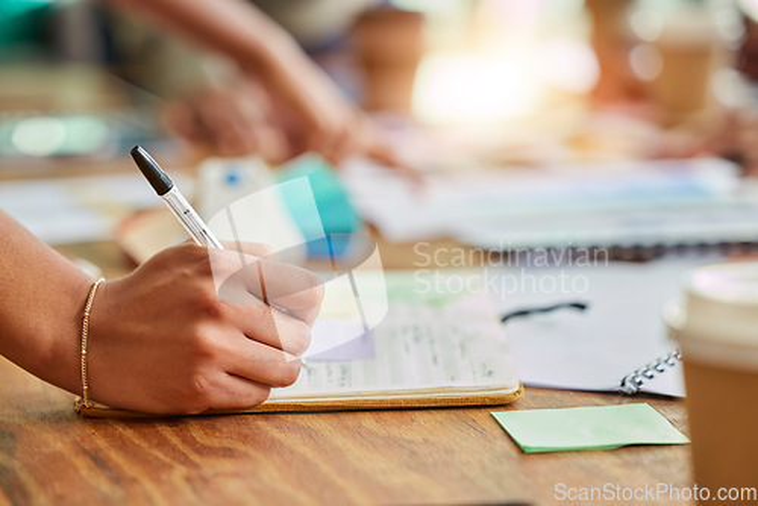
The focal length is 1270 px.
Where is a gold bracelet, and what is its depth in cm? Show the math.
Pixel: (84, 349)
Endpoints: (78, 411), (94, 282)
Apparent size = √((94 − 78)² + (411 − 282)²) = 130 px
Physical size ≈ 6.0 cm
Distance = focal length × physical size ÷ apparent size = 1270 × 6.0 ÷ 130 = 58.6 cm
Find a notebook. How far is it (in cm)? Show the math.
Pixel: (402, 359)
Endpoints: (84, 414), (505, 338)
Apparent size = √((505 − 84)² + (414 − 338)²) = 428 px
Physical size ≈ 21.2 cm
Distance = focal length × physical size ÷ apparent size = 1270 × 21.2 ÷ 428 = 62.9 cm
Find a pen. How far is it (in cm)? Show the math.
Pixel: (175, 199)
Endpoints: (134, 147), (217, 249)
Apparent size = √((217 − 134)² + (249 − 147)²) = 132 px
Physical size ≈ 6.1 cm
Distance = focal length × physical size ÷ apparent size = 1270 × 6.1 ÷ 132 = 58.7 cm
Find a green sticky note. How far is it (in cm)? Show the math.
Pixel: (587, 427)
Endpoints: (504, 427), (689, 440)
Apparent size = √((689 − 504)² + (440 − 427)²) = 185 px
Physical size ≈ 8.4 cm
Distance = focal length × physical size ÷ apparent size = 1270 × 8.4 ÷ 185 = 57.7 cm
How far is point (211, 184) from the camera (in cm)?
83.7
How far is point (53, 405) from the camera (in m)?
0.61
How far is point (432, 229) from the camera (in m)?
0.94
